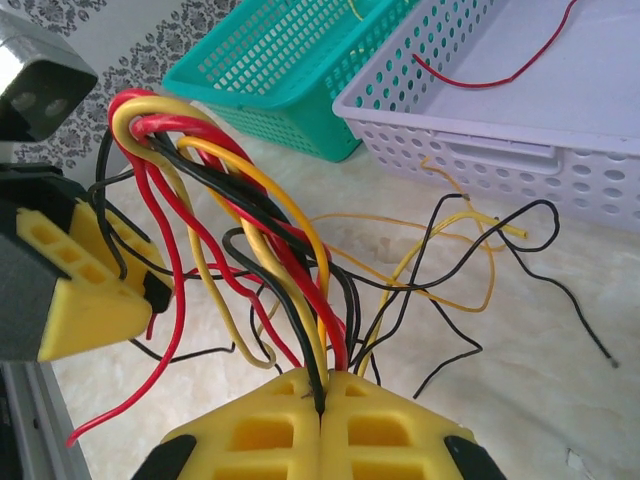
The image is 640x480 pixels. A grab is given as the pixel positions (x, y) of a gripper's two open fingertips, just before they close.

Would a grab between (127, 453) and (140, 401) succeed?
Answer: Yes

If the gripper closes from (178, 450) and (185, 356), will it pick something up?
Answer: Yes

